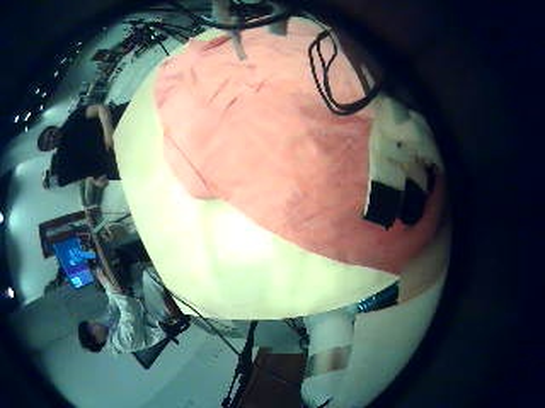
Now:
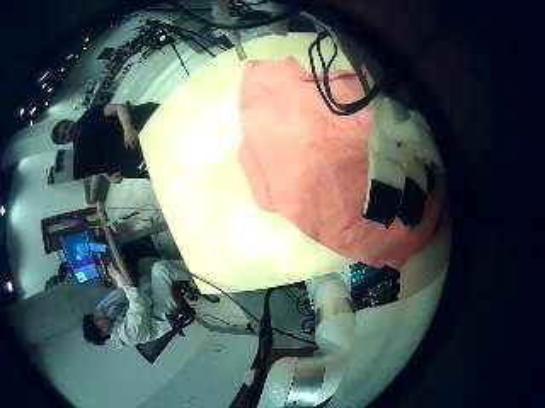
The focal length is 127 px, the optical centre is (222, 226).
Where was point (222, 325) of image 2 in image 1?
[220, 328]
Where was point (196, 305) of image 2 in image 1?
hidden
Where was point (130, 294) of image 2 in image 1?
[120, 303]
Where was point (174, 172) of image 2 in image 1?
[141, 177]
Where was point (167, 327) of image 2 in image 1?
[162, 334]
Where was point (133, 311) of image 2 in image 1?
[125, 321]
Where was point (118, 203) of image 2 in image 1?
[112, 204]
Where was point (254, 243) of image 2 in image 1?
[235, 272]
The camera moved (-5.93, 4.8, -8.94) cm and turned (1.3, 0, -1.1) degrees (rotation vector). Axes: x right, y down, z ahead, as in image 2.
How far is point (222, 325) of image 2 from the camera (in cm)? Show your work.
In image 1: (220, 328)
Lens distortion: too large to triangulate
Estimated depth ≈ 157.7 cm
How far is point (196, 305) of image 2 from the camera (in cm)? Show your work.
In image 1: hidden, so can't triangulate
Estimated depth ≈ 169.0 cm
